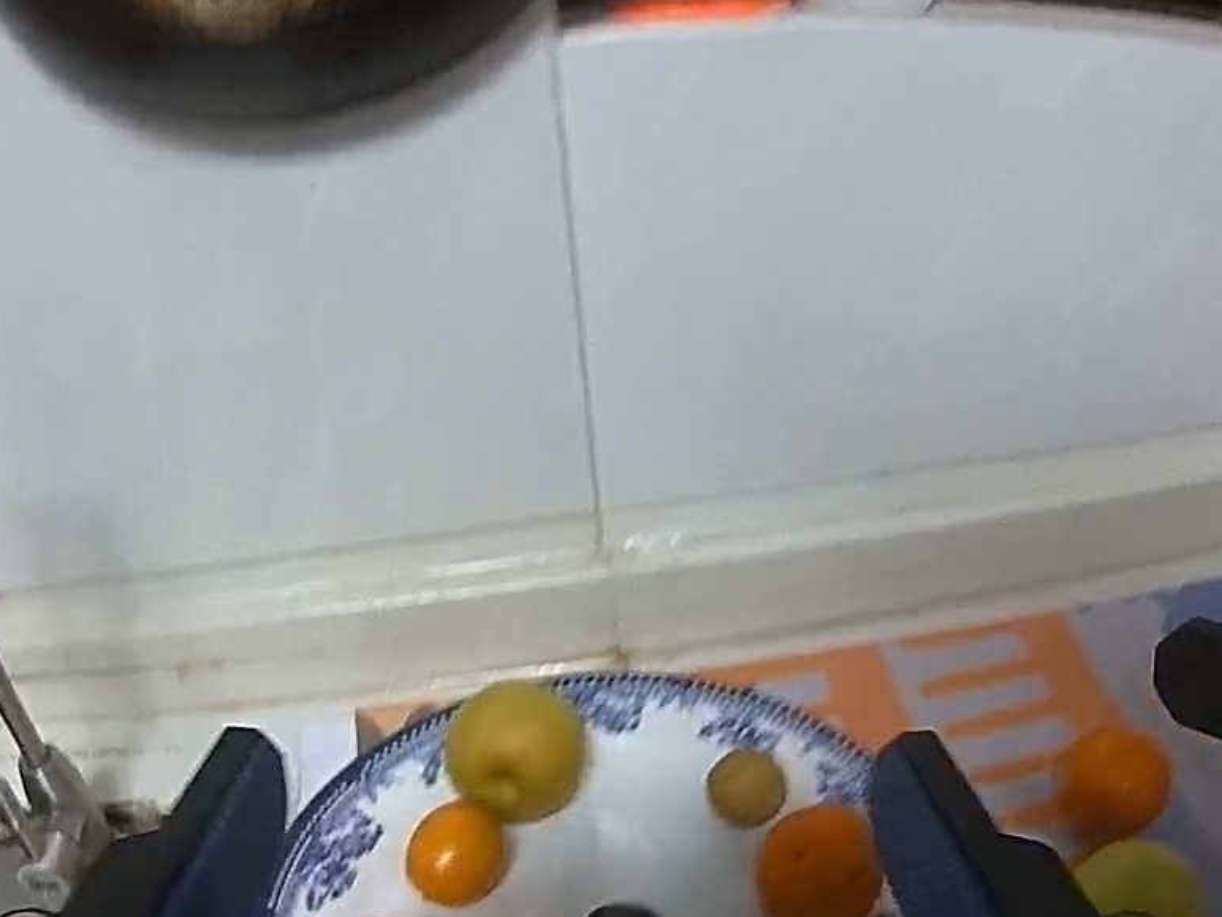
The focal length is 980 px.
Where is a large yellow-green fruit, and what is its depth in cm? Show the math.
Location: (513, 740)
Edge pixels: (515, 681), (515, 822)
Apparent span = 822 - 681 = 141 px
True span ≈ 4.7 cm
Distance = focal length * true span / apparent span = 980 * 4.7 / 141 = 32.7 cm
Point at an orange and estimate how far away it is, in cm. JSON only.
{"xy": [822, 862], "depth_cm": 25.9}
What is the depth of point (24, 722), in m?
0.294
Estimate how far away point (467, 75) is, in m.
0.298
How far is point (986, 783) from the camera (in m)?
0.315
